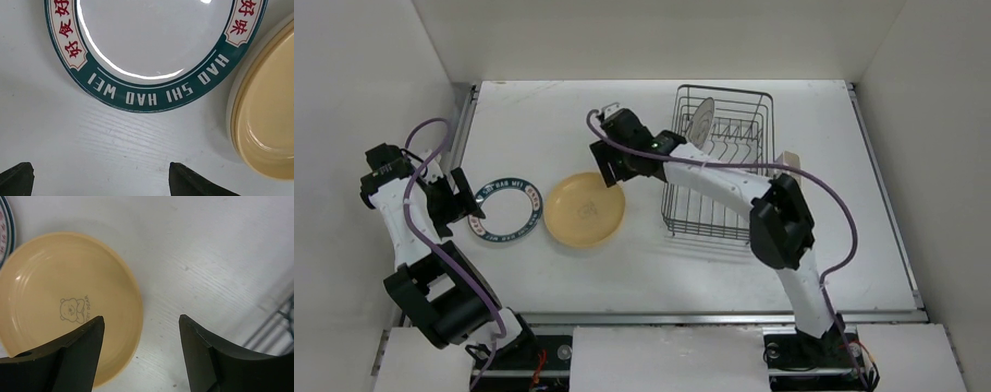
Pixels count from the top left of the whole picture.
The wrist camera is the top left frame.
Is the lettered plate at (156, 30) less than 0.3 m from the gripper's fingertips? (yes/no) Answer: yes
